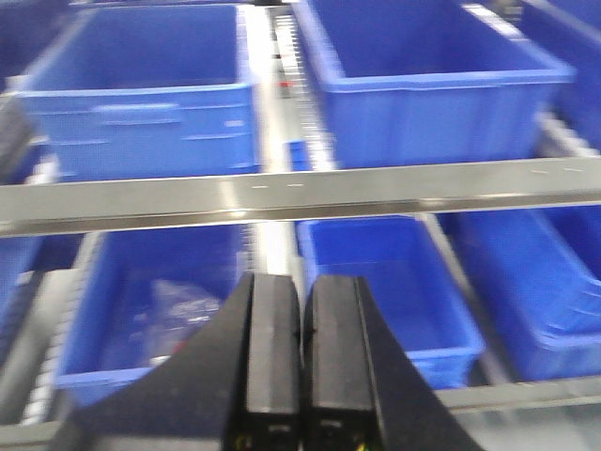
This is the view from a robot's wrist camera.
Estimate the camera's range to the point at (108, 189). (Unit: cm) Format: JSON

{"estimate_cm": 68.7}

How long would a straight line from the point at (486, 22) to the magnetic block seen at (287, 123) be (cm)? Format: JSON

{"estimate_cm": null}

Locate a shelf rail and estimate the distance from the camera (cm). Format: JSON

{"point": [282, 194], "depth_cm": 68.8}

